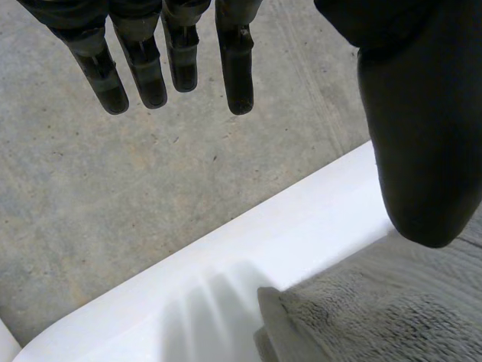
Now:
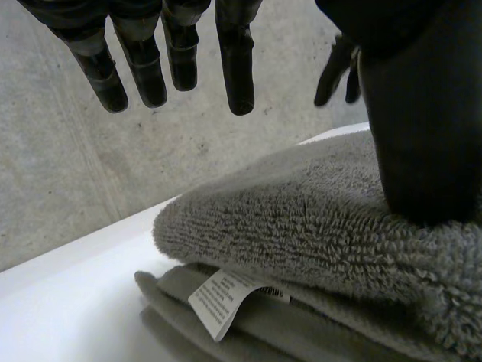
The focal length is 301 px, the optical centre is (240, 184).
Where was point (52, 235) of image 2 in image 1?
[292, 170]
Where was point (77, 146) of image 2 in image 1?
[303, 82]
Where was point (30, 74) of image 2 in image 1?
[260, 16]
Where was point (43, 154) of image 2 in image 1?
[278, 93]
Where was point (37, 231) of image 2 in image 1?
[280, 166]
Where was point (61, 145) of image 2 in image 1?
[290, 82]
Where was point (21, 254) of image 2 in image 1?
[271, 188]
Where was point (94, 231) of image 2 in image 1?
[324, 165]
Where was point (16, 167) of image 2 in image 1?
[259, 107]
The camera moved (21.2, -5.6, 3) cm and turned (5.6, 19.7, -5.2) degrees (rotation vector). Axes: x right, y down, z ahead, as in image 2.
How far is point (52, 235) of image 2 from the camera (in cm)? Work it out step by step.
Match in image 1: (292, 170)
Lens distortion: small
Corrected for the turn = (292, 170) rotated by (-5.6, -19.7, 5.2) degrees = (187, 200)
Parallax in x = 187 - 52 = 135 px
Pixels from centre = 187 - 240 = -53 px
Depth = (focal length × move right - pixels from centre × move ahead) / parallax = (301 × 21.2 - (-53) × 3) / 135 = (6381.2 - (-159)) / 135 = 6540.2 / 135 = 48.4 cm
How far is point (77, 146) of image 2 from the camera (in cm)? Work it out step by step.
Match in image 1: (303, 82)
Lens distortion: small
Corrected for the turn = (303, 82) rotated by (-5.6, -19.7, 5.2) degrees = (205, 117)
Parallax in x = 205 - 77 = 128 px
Pixels from centre = 205 - 240 = -35 px
Depth = (focal length × move right - pixels from centre × move ahead) / parallax = (301 × 21.2 - (-35) × 3) / 128 = (6381.2 - (-105)) / 128 = 6486.2 / 128 = 50.7 cm
